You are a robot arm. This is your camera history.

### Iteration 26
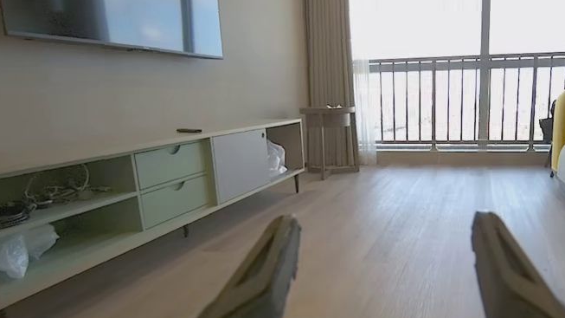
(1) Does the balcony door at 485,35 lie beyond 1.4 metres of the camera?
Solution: Yes.
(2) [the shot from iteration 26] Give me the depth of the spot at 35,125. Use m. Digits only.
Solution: 1.72

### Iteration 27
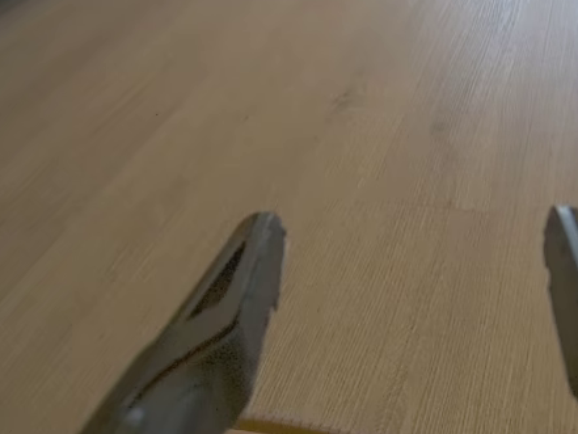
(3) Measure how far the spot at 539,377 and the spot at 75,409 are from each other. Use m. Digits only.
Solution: 0.44
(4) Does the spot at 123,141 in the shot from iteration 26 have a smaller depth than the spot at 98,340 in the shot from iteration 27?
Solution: No.
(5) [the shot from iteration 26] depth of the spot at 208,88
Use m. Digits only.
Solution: 2.54

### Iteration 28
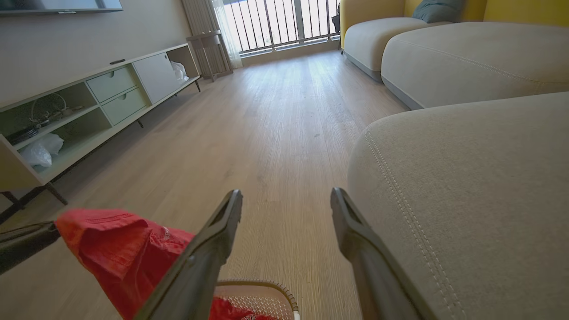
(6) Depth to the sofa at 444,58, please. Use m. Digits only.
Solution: 0.80
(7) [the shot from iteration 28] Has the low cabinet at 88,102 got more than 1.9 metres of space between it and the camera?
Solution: No.
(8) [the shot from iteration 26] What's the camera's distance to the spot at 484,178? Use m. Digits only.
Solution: 2.79

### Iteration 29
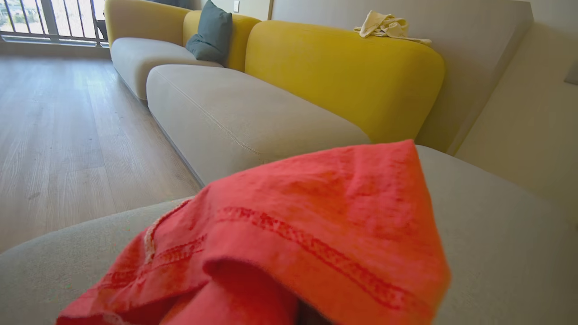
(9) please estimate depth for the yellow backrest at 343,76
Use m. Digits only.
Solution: 0.92
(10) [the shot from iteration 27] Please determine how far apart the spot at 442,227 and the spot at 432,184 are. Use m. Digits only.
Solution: 0.07
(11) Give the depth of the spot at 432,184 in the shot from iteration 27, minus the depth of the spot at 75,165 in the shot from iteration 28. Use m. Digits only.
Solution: -0.65
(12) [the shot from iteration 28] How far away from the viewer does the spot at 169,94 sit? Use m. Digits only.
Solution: 1.91
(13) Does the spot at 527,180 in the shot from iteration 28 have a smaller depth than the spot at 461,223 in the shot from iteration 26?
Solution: Yes.
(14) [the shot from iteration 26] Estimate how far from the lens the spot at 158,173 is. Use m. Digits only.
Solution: 1.77
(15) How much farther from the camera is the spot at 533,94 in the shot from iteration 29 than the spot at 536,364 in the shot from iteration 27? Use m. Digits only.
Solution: 0.26
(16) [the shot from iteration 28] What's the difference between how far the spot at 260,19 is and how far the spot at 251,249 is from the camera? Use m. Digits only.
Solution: 2.47
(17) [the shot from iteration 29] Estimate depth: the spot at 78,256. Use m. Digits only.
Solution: 0.23
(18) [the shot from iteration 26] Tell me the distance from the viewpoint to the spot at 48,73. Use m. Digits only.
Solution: 1.75
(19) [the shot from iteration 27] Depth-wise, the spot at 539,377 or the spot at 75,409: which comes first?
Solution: spot at 539,377
